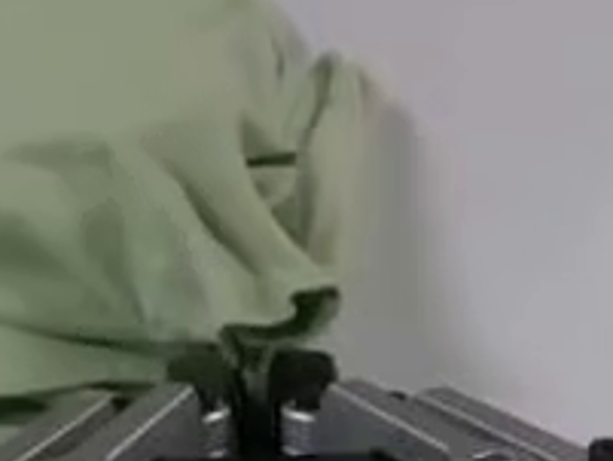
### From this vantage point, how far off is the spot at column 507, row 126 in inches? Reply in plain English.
Looking through the camera, the spot at column 507, row 126 is about 15 in away.

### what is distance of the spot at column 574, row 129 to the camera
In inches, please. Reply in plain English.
In camera coordinates, the spot at column 574, row 129 has a depth of 15 in.

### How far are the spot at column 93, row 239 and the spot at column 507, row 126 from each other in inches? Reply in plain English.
The 3D distance between the spot at column 93, row 239 and the spot at column 507, row 126 comes to 7 in.

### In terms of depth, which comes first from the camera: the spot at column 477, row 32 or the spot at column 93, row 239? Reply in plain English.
Between the spot at column 477, row 32 and the spot at column 93, row 239, the one closer to the camera is the spot at column 93, row 239.

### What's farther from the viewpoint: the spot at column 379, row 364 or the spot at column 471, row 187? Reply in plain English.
Comparing the spot at column 471, row 187 and the spot at column 379, row 364, the more distant object is the spot at column 471, row 187.

